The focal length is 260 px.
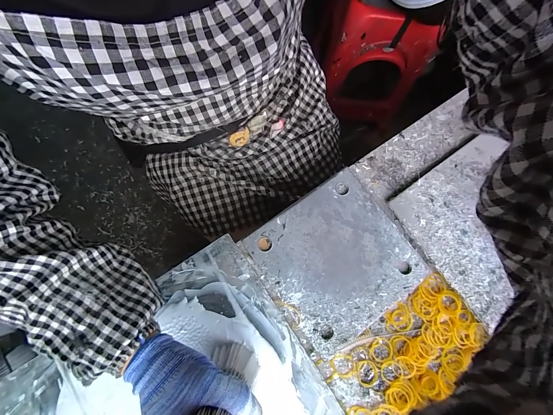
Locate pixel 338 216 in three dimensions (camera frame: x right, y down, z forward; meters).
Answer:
(0.090, 0.014, 0.371)

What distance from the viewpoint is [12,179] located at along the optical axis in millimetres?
258

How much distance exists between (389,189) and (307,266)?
0.555 ft

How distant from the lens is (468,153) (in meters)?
0.388

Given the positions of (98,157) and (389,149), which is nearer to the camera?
(389,149)

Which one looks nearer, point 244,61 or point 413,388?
point 244,61

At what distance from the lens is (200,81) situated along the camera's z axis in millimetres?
208

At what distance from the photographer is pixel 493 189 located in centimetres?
10.8

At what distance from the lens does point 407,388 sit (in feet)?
1.059

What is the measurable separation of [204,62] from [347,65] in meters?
0.768

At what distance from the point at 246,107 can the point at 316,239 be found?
0.209 metres

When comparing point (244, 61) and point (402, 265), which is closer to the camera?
point (244, 61)

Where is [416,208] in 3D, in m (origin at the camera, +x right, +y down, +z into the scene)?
(0.201, 0.002, 0.368)

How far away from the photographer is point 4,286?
224mm

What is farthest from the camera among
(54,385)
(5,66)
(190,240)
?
(190,240)

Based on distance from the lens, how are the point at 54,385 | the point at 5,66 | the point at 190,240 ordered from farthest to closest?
1. the point at 190,240
2. the point at 54,385
3. the point at 5,66

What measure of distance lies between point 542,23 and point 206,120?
310 millimetres

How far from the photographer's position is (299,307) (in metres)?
0.343

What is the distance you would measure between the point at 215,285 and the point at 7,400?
10.83 inches

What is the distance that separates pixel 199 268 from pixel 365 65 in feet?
2.833

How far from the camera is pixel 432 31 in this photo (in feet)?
2.351

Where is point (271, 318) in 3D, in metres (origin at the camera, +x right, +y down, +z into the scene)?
(-0.007, 0.147, 0.339)

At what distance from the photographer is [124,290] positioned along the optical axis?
0.268 m
